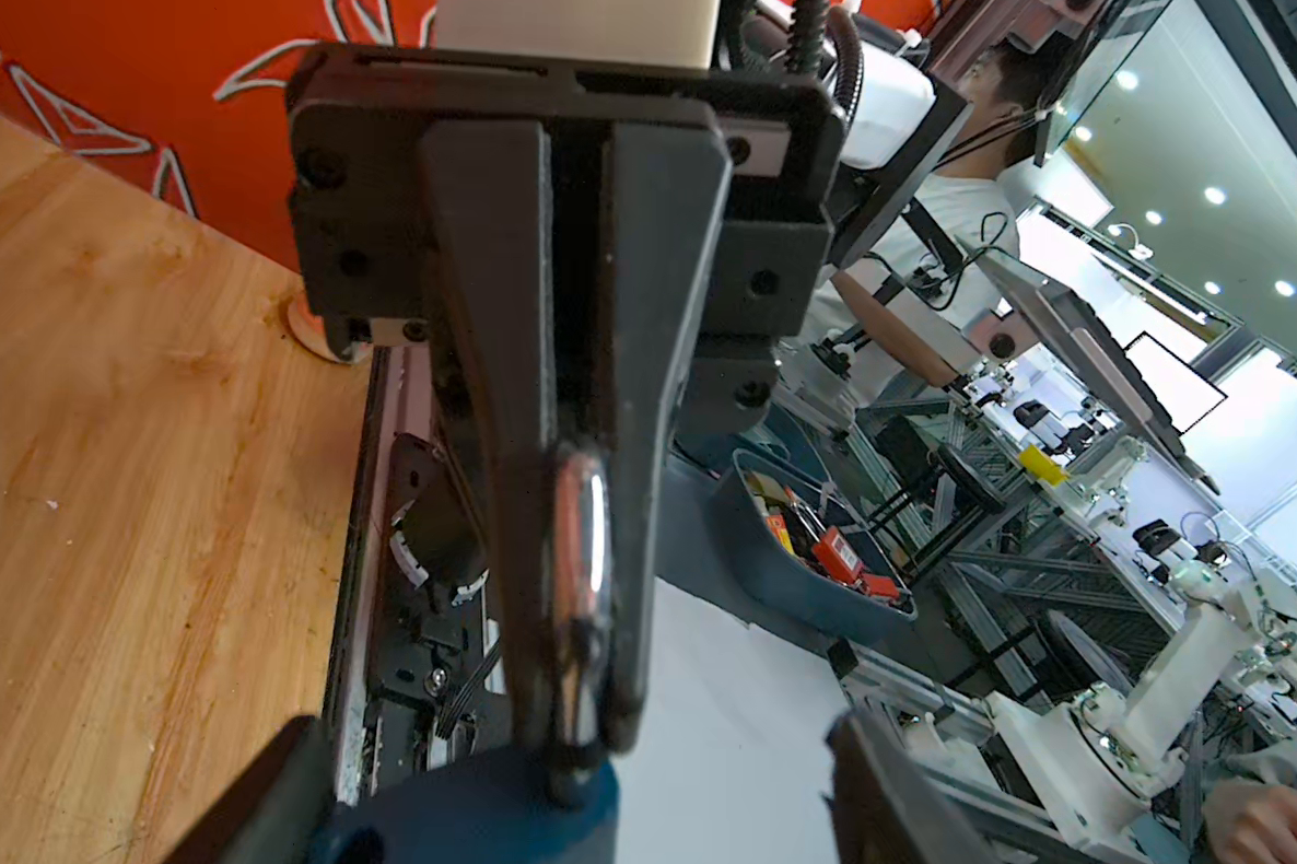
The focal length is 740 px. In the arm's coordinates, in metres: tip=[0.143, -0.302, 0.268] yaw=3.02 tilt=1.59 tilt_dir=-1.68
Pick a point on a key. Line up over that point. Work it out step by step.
Key: at (581, 597)
Going straight down, the gripper lands: below the picture
Gap right in the picture ≈ -0.017 m
Gap up in the picture ≈ -0.004 m
Picture right, in the arm's axes = (cos(yaw), sin(yaw)) = (cos(3.02), sin(3.02)) = (-0.993, 0.121)
Picture up, in the arm's axes = (-sin(yaw), cos(yaw)) = (-0.121, -0.993)
Move = gap right × picture right + gap up × picture up = -0.017 × (-0.993, 0.121) + (-0.004) × (-0.121, -0.993) = (0.017, 0.002) m
Goal = tip + move = (0.143, -0.302) + (0.017, 0.002) = (0.160, -0.300) m
Length of the move = √(0.017² + 0.002²) = 0.017 m
Lined up already (within 0.02 m)? 0.017 < 0.02, so yes
